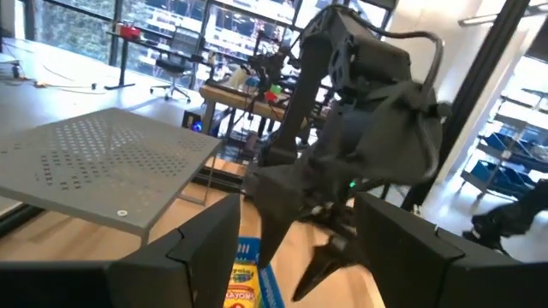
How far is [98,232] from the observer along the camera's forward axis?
450 millimetres

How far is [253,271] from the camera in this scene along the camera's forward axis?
425 mm

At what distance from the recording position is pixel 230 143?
2939 mm

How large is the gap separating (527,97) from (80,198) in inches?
190.78

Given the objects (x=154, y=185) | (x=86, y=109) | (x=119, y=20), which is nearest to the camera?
(x=154, y=185)

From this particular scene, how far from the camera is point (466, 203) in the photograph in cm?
361.1

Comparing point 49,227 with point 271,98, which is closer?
point 49,227

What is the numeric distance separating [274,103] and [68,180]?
1749 millimetres

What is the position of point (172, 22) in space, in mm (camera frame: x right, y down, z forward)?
(-1529, -1986, 4077)

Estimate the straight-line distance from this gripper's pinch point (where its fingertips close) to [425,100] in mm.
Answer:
149

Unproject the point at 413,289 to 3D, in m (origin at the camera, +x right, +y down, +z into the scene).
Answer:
(0.035, 0.034, 0.070)

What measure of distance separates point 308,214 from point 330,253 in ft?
0.145

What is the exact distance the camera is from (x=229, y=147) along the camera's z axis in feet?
9.464

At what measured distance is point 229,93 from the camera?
1.997m

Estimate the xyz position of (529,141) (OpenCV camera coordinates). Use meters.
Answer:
(3.318, -0.197, 3.585)

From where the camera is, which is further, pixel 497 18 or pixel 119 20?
pixel 119 20

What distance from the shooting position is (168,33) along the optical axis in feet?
13.396

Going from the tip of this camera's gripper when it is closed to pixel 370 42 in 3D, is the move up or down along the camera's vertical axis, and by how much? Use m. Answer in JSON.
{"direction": "up", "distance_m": 0.129}

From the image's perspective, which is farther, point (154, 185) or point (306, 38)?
point (306, 38)

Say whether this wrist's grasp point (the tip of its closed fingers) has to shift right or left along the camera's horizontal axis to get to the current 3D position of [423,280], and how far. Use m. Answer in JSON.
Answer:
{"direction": "right", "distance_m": 0.025}

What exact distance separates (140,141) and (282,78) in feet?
5.797

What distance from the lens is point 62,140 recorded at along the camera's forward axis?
1.237 feet

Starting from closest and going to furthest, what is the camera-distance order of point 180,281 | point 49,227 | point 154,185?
point 180,281
point 154,185
point 49,227

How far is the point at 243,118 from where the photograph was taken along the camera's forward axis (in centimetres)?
297.1

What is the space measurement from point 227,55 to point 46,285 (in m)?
4.409

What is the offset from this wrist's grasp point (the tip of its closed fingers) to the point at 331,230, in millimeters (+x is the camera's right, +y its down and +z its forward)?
(44, 53, 160)

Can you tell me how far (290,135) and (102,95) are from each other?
4038 millimetres
